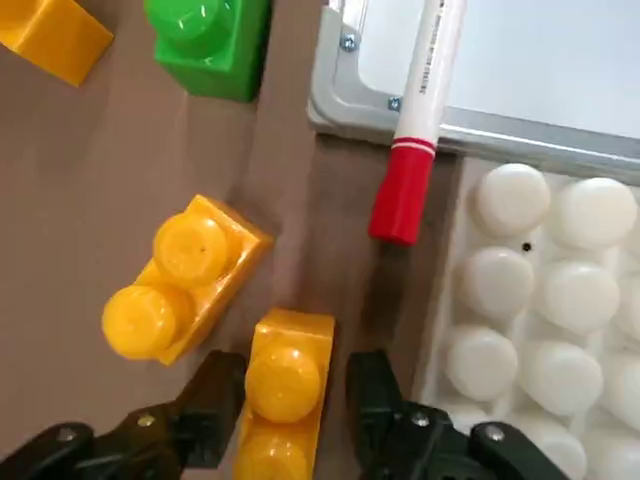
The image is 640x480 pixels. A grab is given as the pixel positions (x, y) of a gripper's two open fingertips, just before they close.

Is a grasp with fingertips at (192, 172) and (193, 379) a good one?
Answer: Yes

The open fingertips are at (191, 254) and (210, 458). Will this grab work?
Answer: No

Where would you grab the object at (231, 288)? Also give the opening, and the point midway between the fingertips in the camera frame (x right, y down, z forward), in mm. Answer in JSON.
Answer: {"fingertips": [[146, 243], [246, 315]], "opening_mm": 52, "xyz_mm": [-53, 15, 161]}

